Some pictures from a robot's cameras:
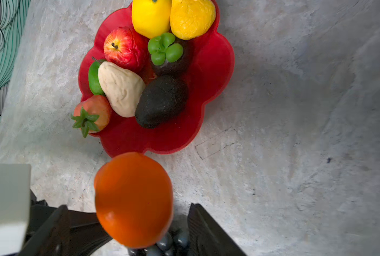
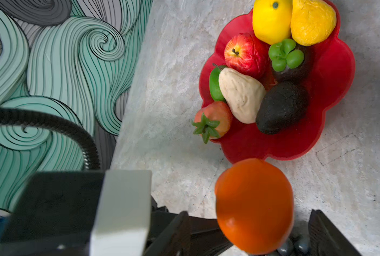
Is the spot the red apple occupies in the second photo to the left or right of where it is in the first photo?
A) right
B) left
A
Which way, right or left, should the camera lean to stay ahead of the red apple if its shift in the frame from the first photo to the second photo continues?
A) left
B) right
B
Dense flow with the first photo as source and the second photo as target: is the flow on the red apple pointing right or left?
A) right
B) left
A
